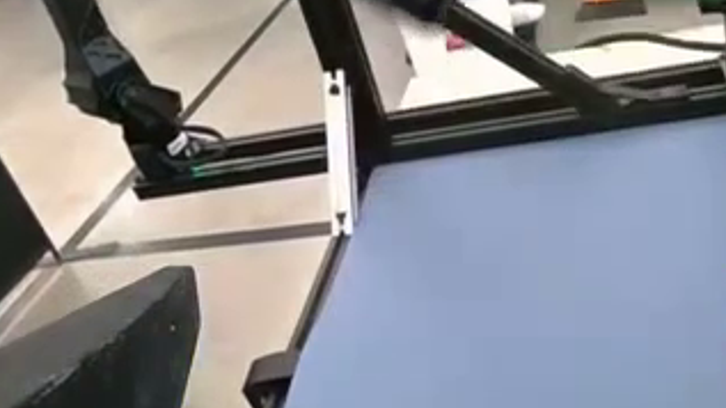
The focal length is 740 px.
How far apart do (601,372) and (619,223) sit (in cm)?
14.3

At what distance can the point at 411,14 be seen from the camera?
0.258 m

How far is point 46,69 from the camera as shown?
4359 mm

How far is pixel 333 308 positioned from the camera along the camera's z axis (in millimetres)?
563

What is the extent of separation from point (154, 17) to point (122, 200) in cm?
224.3

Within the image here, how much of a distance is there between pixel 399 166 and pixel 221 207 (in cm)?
186.6

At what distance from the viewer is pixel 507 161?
2.144ft

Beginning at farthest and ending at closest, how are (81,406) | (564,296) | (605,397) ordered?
(564,296) → (605,397) → (81,406)

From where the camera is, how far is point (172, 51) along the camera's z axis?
3.995 metres

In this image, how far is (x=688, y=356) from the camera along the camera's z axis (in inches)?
16.87

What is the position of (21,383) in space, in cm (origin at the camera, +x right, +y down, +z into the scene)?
(-3.1, 1.7, 7.0)

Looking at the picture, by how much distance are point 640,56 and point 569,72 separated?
13.0 centimetres

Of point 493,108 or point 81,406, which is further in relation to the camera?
point 493,108

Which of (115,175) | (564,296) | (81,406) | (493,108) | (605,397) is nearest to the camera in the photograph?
(81,406)

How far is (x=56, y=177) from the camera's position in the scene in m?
3.123

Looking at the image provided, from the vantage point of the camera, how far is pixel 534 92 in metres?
0.695

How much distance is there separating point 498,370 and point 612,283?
10.2cm

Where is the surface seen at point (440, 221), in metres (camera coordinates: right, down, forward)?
(0.065, 0.014, 0.614)

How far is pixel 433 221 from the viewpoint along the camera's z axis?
2.021ft

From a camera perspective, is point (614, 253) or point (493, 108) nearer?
point (614, 253)

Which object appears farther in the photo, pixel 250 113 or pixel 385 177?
pixel 250 113

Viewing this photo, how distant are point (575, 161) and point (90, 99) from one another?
0.470 meters

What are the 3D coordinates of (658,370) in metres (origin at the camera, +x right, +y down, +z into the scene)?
(0.172, 0.097, 0.428)
